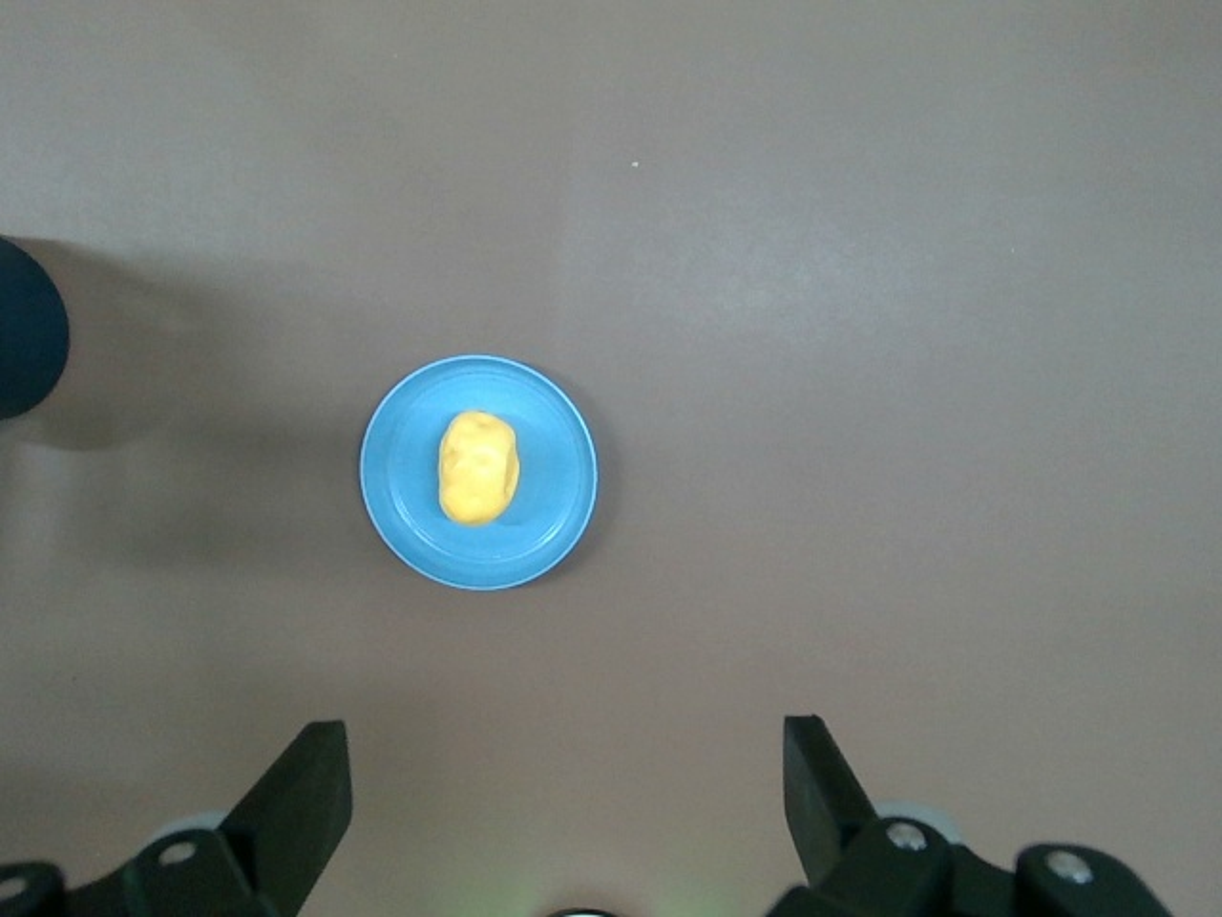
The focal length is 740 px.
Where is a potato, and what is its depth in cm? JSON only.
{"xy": [480, 469], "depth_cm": 58.9}
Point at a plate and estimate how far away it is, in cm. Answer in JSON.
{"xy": [556, 526], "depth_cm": 63.8}
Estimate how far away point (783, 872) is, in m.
0.698
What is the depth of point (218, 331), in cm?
63.1
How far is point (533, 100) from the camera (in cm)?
59.4
